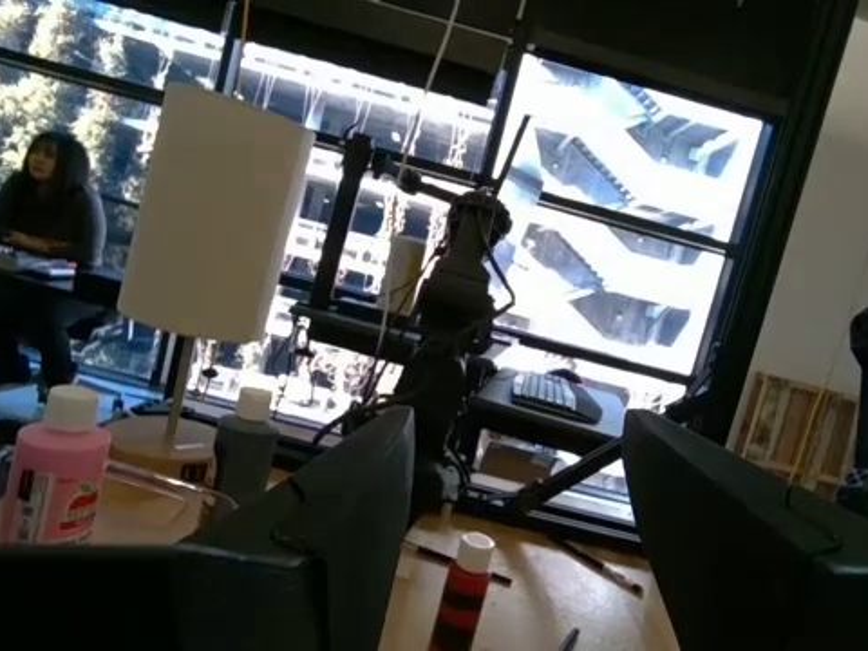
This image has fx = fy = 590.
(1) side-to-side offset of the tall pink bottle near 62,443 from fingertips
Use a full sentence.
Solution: For the fingers to line up with the tall pink bottle near 62,443, the hand should shift 9.9 in to the left.
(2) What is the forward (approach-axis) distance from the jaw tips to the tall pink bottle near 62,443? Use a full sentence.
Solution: Looking down the gripper's axis, the fingertips are behind the tall pink bottle near 62,443 by 8.1 in.
